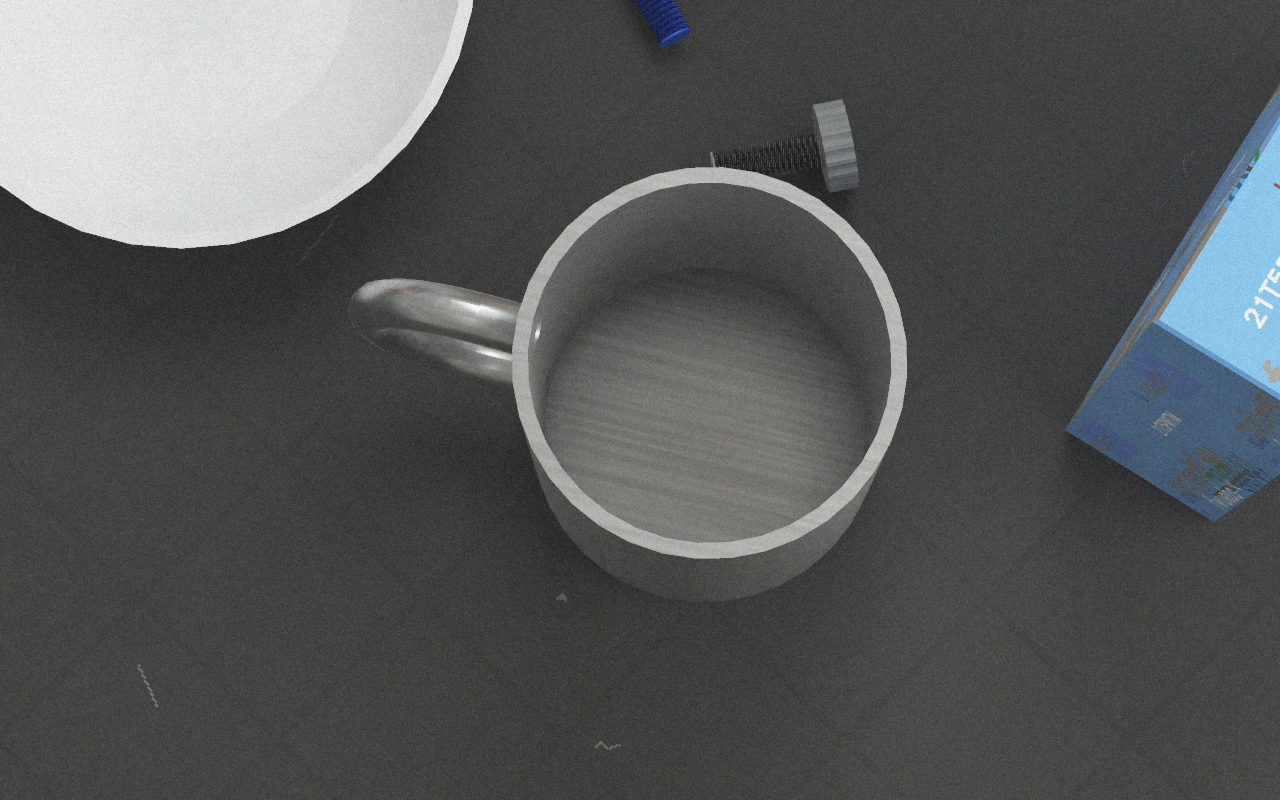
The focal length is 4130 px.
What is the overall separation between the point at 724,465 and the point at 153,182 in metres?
0.136

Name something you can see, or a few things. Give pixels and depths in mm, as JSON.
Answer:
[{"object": "mug", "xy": [684, 376], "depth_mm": 883}]

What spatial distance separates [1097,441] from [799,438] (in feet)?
0.207

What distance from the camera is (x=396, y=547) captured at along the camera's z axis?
34.76 inches

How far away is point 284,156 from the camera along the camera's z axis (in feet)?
2.895

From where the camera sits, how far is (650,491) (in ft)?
2.887

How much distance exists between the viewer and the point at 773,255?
85.1 cm

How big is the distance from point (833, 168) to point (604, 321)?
59mm

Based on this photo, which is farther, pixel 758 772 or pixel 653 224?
pixel 758 772

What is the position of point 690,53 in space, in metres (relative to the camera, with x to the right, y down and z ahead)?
(0.011, -0.075, 0.896)

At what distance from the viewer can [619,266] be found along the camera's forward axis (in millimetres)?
851

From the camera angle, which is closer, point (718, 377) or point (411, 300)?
point (411, 300)

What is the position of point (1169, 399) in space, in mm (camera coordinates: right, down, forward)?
(100, 0, 781)

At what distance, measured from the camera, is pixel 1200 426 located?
788 millimetres

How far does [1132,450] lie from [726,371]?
8.9 centimetres

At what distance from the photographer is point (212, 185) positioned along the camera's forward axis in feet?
2.886

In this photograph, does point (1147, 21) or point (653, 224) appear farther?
point (1147, 21)

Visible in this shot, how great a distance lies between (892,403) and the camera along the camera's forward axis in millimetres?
777
